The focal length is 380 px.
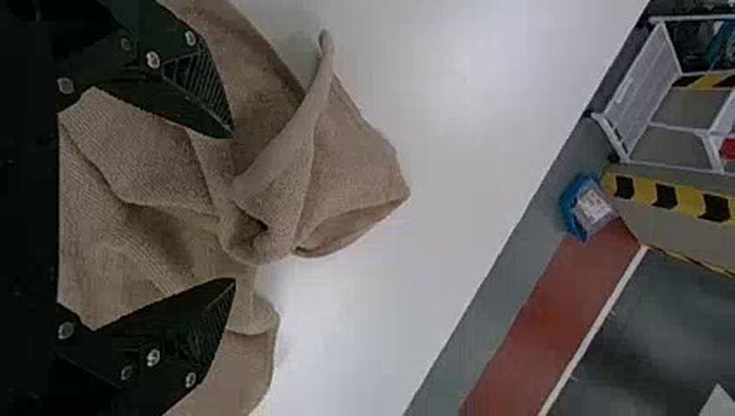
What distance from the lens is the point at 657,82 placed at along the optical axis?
6.108ft

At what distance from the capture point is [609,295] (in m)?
2.473

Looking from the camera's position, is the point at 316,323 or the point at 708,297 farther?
the point at 708,297

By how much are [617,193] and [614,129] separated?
0.361m

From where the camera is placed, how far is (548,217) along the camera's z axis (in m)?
1.875

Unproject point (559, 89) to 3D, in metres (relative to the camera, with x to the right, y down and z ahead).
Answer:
(0.219, -0.138, 0.440)

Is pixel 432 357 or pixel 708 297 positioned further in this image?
pixel 708 297

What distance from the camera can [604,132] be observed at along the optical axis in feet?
6.249

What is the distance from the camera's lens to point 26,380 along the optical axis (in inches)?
3.82

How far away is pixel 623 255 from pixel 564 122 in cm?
242.2

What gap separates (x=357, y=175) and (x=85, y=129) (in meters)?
0.184

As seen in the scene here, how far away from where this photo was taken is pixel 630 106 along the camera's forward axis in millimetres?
1805

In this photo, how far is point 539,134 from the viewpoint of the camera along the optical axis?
44.7 cm

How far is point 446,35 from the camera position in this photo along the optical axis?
348mm

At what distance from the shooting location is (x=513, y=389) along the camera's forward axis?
2.201 metres

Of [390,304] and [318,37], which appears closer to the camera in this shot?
[318,37]

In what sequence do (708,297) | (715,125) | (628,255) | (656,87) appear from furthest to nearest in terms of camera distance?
(708,297) > (628,255) > (656,87) > (715,125)

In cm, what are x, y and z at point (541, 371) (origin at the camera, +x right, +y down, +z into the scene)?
(103.9, 102.0, 230.3)

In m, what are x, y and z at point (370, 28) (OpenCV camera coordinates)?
(-0.003, -0.148, 0.311)

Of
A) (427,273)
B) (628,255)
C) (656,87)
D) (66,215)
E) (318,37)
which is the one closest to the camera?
(66,215)

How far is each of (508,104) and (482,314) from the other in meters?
1.609

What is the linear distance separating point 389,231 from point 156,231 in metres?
0.206

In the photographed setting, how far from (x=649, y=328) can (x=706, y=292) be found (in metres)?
0.951
